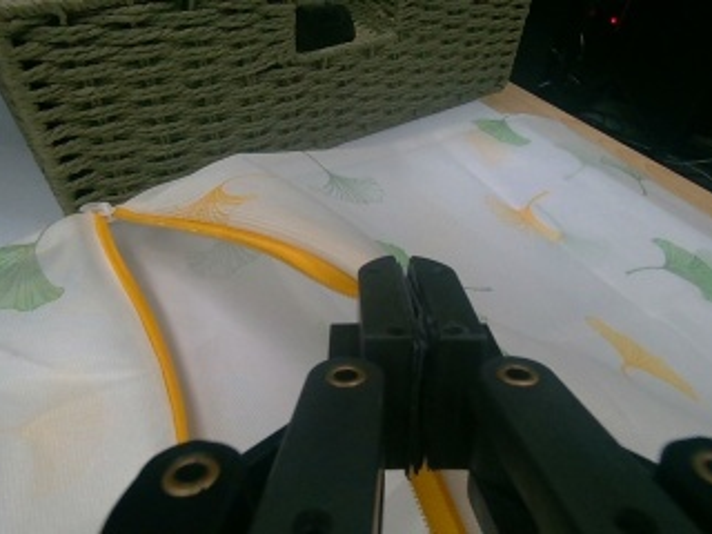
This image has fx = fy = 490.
Question: How far does the surface at (695, 265) sit from the surface at (277, 83)? Tell me briefly.
Answer: About 292 mm.

Question: Say the depth of the surface at (92, 279). Tell me briefly.
Answer: The surface at (92, 279) sits about 249 mm away.

Question: whats closer to the camera the surface at (277, 83) or the surface at (357, 147)
Tell me briefly.
Answer: Closer: the surface at (277, 83)

